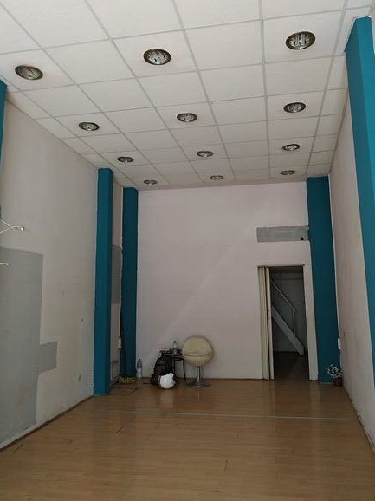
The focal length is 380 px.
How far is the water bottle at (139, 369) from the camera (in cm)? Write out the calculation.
Edge pixels: (139, 358), (139, 380)
Real size ≈ 38.0 cm
Size in the image = 380 - 358 = 22 px
Distance from the camera = focal length * real size / size in the image = 380 * 38.0 / 22 = 656.4 cm
